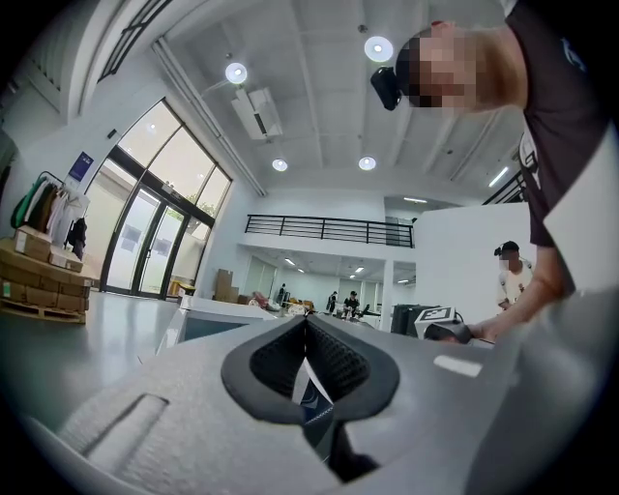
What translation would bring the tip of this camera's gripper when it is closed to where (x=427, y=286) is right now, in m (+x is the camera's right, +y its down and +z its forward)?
(2.912, 0.947, 2.834)

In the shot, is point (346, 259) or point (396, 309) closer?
point (396, 309)

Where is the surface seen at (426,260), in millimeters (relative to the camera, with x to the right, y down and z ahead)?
(3078, 379, 3204)

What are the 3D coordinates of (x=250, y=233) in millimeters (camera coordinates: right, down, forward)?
(-2047, -453, 5029)

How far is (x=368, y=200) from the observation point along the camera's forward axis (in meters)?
4.685

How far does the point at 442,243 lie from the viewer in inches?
104.79

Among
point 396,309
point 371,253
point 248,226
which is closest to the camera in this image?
point 396,309

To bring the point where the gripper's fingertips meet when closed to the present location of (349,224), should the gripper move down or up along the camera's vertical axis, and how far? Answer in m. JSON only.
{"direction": "up", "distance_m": 0.741}

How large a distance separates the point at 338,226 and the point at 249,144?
431.0 cm

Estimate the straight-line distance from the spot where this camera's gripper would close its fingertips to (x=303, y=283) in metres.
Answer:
6.518

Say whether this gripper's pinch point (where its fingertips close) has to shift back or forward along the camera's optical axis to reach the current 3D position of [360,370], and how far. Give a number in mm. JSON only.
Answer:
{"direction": "back", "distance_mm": 55}

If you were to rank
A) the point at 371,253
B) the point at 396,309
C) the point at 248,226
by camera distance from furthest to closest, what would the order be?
the point at 248,226 → the point at 371,253 → the point at 396,309

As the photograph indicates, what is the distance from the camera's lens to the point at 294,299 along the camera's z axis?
6189 millimetres

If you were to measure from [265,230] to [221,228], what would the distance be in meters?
1.463

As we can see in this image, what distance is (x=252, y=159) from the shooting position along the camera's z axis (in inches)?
188.71

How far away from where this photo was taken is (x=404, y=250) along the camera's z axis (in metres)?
3.999

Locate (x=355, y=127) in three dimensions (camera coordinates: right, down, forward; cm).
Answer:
(138.6, -349.4, 347.4)

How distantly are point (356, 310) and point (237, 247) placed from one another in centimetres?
442.4

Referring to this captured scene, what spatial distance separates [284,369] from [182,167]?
4718 millimetres

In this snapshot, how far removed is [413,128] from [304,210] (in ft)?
14.336

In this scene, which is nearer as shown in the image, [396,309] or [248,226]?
[396,309]

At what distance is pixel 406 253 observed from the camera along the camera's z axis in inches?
155.90

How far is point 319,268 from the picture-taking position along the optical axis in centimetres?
601.3

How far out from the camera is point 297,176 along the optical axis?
5443 millimetres

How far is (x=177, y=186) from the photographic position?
2788 millimetres

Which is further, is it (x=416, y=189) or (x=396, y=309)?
(x=416, y=189)

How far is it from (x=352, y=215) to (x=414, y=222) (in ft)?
6.626
